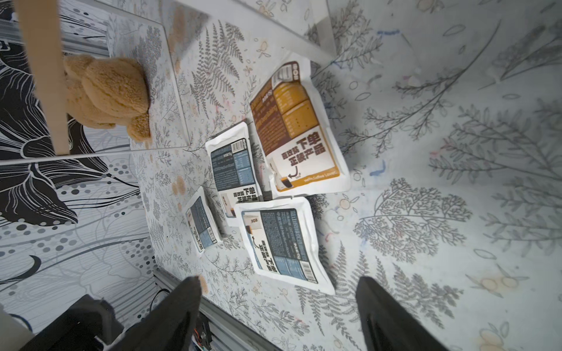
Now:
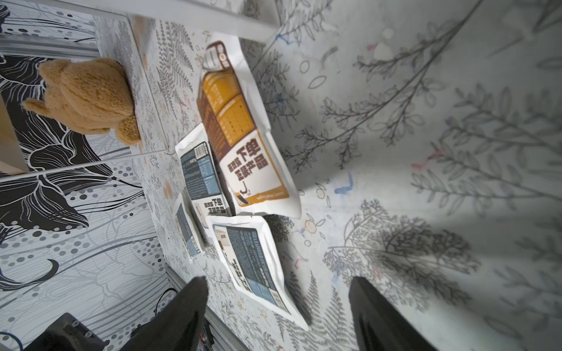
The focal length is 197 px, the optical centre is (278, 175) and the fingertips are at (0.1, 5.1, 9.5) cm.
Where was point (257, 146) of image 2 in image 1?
[317, 138]
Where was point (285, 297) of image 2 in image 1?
[316, 265]
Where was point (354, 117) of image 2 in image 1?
[390, 121]
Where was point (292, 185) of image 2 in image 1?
[343, 166]
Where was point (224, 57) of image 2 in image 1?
[296, 72]
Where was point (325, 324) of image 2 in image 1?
[349, 285]
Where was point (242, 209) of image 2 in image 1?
[280, 194]
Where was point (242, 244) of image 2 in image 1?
[277, 224]
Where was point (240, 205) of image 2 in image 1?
[280, 190]
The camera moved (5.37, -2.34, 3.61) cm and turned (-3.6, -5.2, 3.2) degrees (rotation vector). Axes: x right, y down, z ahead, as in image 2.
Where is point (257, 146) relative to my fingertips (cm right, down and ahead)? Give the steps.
In image 1: (317, 138)
Lens distortion: small
With the camera's turn undone = (317, 138) rotated by (3.6, 5.2, -3.2) degrees = (334, 121)
Disparity in x = 334 − 257 = 77 px
Pixels from centre = 334 − 278 = 56 px
Depth = (focal length × move right − pixels from centre × move ahead) / disparity = (197 × 5.37 − 56 × 3.61) / 77 = (1057.89 − 202.16) / 77 = 855.73 / 77 = 11.1 cm
Right of the camera = (x − centre x) × depth / focal length = (257 − 278) × 11.1 / 197 = -1.2 cm
Down from the camera = (y − centre y) × depth / focal length = (146 − 175) × 11.1 / 197 = -1.6 cm
From the fingertips = (right, down, depth) − fingertips = (-1.2, -1.6, 11.1) − (0.1, 5.1, 9.5) = (-1.3, -6.7, 1.6) cm
Is that point where the fingertips would close? no
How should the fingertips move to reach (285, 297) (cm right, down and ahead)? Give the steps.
In image 1: (316, 265)
Lens distortion: small
With the camera's turn undone = (316, 265) rotated by (3.6, 5.2, -3.2) degrees = (338, 250)
Disparity in x = 338 − 285 = 53 px
Pixels from centre = 338 − 278 = 60 px
Depth = (focal length × move right − pixels from centre × move ahead) / disparity = (197 × 5.37 − 60 × 3.61) / 53 = (1057.89 − 216.6) / 53 = 841.29 / 53 = 15.9 cm
Right of the camera ≈ 0.6 cm
Down from the camera ≈ 9.2 cm
From the fingertips = (right, down, depth) − fingertips = (0.6, 9.2, 15.9) − (0.1, 5.1, 9.5) = (0.5, 4.1, 6.4) cm
Is that point where the fingertips would close? no
